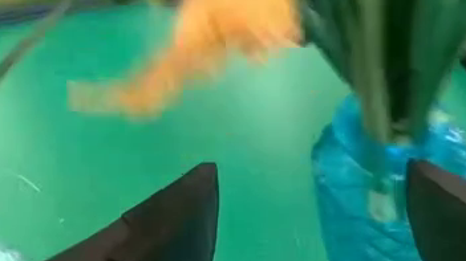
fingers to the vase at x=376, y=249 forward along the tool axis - 22 millimeters
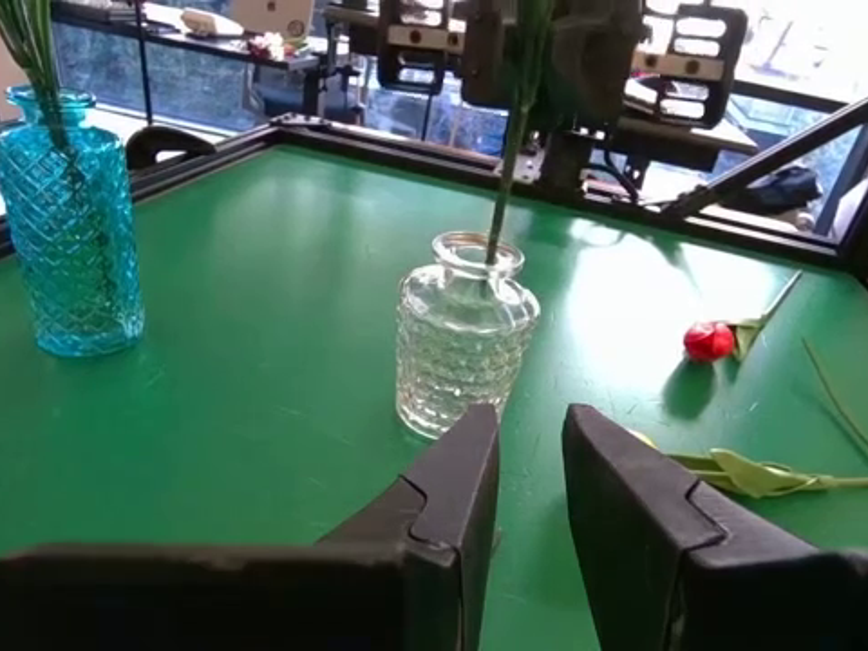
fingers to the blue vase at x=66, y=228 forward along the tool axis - 198 millimeters
